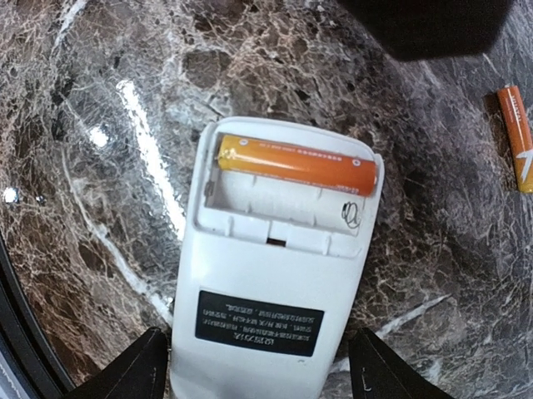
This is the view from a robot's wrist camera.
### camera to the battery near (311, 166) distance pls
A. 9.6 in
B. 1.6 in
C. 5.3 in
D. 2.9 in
D. 2.9 in

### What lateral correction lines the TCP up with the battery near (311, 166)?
Right 0.5 in

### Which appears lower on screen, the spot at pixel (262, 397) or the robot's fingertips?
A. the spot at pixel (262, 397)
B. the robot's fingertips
A. the spot at pixel (262, 397)

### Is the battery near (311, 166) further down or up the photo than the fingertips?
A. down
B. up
B. up

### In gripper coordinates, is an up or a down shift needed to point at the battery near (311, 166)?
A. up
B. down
A. up

